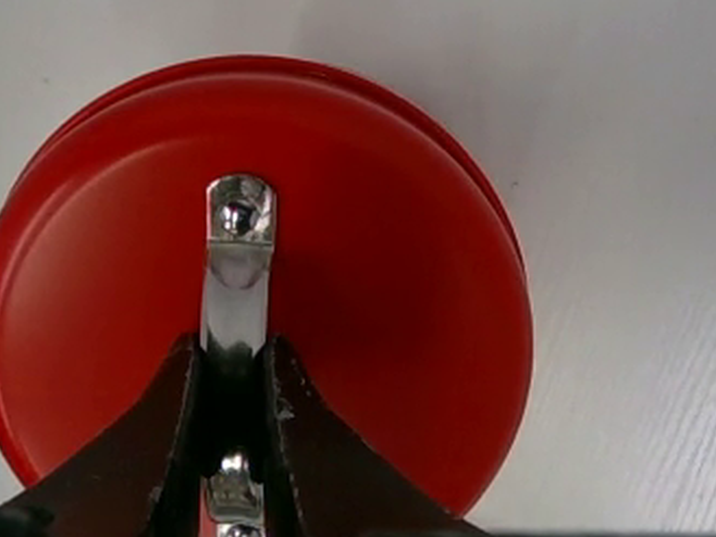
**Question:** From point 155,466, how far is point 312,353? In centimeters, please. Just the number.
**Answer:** 7.1

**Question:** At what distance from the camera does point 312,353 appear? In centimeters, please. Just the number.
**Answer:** 15.8

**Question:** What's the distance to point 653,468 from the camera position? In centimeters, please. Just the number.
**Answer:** 35.5

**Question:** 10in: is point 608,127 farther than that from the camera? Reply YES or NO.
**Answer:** YES

